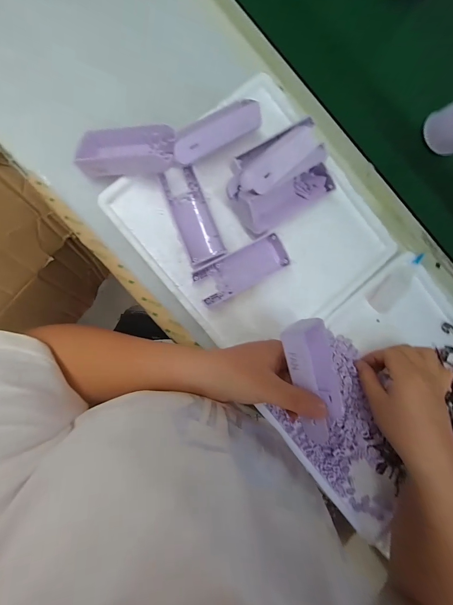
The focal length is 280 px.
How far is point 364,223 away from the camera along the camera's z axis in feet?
1.13

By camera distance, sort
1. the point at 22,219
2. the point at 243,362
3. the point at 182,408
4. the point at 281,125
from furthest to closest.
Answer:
the point at 22,219, the point at 281,125, the point at 243,362, the point at 182,408

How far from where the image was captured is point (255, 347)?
26.5 cm

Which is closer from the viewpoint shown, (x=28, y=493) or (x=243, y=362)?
(x=28, y=493)

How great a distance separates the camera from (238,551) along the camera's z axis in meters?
0.18

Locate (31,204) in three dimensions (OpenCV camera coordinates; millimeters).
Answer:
(-269, -136, 387)

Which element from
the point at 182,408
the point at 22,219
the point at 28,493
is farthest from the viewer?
the point at 22,219

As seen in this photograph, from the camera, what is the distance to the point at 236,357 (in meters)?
0.26

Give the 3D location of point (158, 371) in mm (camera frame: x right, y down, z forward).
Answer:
(-63, 64, 261)

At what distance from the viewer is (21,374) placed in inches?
8.69

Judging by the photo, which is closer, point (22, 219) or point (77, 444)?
point (77, 444)

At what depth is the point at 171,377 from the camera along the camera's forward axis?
0.26 m

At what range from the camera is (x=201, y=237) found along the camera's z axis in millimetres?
308

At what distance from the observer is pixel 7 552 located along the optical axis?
123 millimetres

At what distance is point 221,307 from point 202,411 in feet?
0.42

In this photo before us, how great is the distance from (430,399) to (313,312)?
0.14m

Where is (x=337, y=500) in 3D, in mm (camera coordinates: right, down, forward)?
(136, 243, 343)

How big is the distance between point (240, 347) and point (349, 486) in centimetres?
24.4

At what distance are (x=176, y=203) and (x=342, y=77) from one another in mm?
365

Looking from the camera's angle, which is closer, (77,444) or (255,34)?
(77,444)

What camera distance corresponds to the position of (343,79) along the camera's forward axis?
44.5 cm

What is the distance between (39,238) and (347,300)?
1.448 feet

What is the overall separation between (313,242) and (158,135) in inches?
8.36
